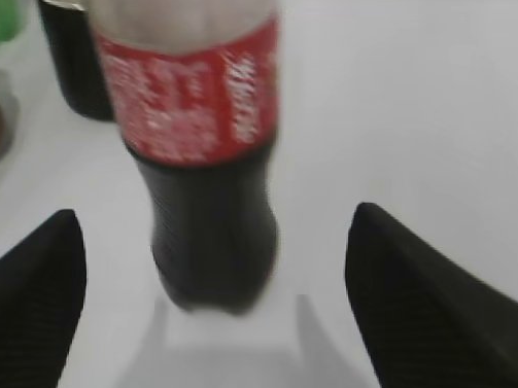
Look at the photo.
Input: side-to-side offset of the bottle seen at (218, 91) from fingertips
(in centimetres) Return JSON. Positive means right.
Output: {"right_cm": 0.1}
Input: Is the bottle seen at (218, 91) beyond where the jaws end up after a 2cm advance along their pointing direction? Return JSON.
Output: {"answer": true}
